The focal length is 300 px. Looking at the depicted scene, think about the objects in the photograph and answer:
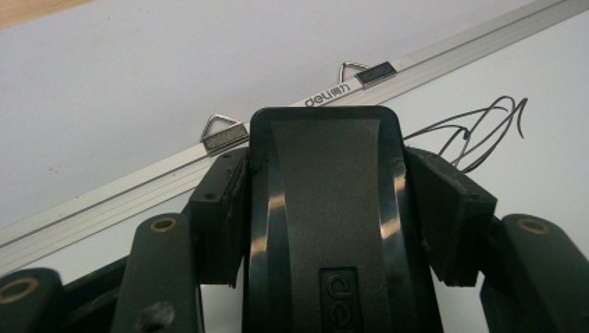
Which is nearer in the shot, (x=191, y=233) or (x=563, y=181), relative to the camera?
(x=191, y=233)

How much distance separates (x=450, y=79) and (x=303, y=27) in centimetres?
8.5

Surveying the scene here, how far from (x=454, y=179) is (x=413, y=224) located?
1.6cm

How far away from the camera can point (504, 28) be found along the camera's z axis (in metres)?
0.162

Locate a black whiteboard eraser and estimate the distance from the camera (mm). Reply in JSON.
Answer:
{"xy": [322, 229], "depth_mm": 78}

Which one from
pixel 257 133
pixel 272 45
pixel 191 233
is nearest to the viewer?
pixel 191 233

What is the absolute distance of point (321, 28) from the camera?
17.3 cm

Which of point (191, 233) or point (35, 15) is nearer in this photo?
point (191, 233)

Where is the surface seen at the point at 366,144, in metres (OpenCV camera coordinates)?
(0.022, -0.007, 0.091)

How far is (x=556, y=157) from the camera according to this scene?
13.4 cm

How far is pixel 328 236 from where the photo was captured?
7.7cm

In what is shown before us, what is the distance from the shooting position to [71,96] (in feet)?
0.505

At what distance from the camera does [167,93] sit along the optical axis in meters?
0.154

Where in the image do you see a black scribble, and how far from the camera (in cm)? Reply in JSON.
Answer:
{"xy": [479, 131], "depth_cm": 13.6}

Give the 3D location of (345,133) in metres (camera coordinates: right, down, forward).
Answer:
(0.016, -0.010, 0.093)

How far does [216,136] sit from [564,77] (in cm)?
17.6

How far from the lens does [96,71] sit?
161 millimetres

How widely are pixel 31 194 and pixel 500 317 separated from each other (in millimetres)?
172

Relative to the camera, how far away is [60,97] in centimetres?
15.3
